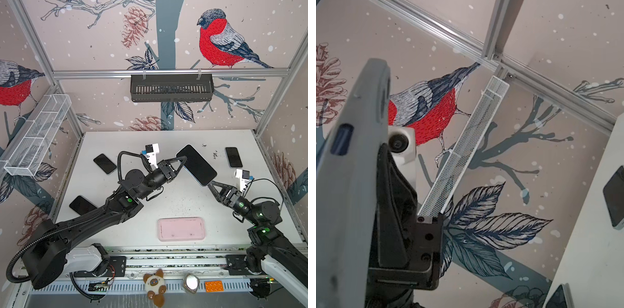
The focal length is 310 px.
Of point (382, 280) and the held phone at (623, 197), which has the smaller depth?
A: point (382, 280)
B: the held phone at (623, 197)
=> A
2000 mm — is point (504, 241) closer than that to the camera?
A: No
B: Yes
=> B
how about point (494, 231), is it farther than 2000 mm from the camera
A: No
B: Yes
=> A
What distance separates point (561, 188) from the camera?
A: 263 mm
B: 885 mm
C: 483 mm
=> B
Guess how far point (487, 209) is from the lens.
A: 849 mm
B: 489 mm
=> A
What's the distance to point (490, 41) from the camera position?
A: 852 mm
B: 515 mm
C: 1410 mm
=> A
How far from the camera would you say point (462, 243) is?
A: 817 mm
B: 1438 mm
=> A
